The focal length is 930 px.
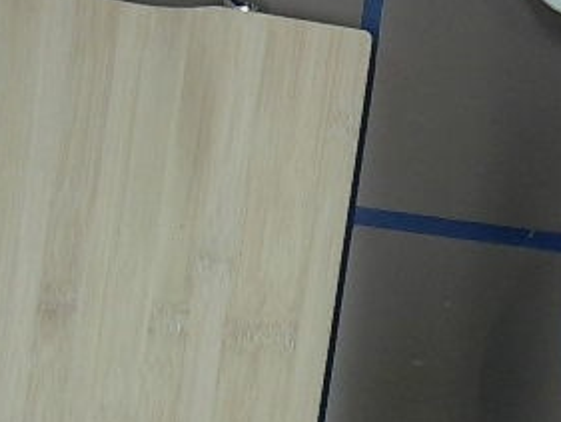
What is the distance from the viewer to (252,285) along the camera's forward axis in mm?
488

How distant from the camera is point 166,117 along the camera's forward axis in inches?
19.15

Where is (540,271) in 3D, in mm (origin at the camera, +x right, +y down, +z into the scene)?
(140, 32, 487)

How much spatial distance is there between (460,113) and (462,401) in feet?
0.51

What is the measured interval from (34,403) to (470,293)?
236 millimetres

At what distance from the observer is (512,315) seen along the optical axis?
490 mm

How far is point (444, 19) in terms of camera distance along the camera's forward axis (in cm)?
48.1

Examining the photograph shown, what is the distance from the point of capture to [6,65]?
0.49 metres

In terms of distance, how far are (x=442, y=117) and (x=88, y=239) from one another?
0.636 feet

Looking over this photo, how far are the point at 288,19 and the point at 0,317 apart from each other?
21.3 cm

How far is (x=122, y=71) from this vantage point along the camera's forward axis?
48.7 centimetres

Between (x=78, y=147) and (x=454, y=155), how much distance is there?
194mm

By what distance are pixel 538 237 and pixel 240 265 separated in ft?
0.52

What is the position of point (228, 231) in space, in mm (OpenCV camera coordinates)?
(-26, 10, 487)

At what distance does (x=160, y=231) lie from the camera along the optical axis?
1.606 feet

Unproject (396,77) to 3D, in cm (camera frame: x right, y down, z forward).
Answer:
(6.1, -7.0, 48.5)

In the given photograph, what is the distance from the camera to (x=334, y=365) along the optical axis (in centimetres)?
50.0

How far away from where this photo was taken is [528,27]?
0.48 m
